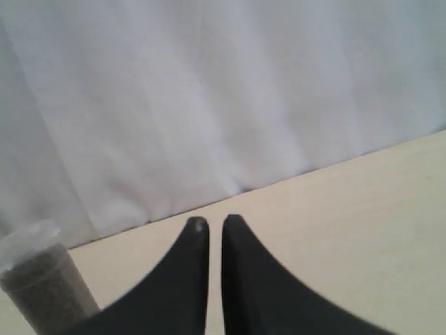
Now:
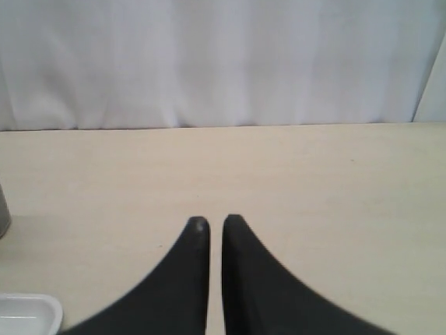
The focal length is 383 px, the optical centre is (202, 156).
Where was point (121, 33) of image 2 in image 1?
[165, 127]
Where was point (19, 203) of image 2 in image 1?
hidden
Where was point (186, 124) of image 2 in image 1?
[247, 188]
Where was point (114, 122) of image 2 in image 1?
[180, 207]
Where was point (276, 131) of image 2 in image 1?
[338, 169]
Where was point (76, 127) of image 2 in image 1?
[149, 221]
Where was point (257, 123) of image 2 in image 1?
[316, 167]
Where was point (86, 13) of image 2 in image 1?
[131, 120]
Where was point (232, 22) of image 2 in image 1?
[260, 84]
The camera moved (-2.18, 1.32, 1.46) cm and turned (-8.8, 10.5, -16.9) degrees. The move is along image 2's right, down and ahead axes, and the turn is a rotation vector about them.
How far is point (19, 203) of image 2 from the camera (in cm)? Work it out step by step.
Same point in image 1: hidden, so can't triangulate
Depth by eye ~ 52.7 cm
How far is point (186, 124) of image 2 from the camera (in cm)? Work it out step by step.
Same point in image 1: (247, 188)
Lens distortion: small
Without the rotation = (247, 188) rotated by (8.8, -10.5, 16.9) degrees = (175, 131)
Disparity in x = 175 - 186 = -11 px
Pixels from centre = 175 - 202 = -27 px
Depth = (focal length * move right - pixels from centre * move ahead) / disparity = (383 * (-2.18) - (-27) * 1.46) / (-11) = (-834.94 - (-39.42)) / (-11) = -795.52 / (-11) = 72.3 cm
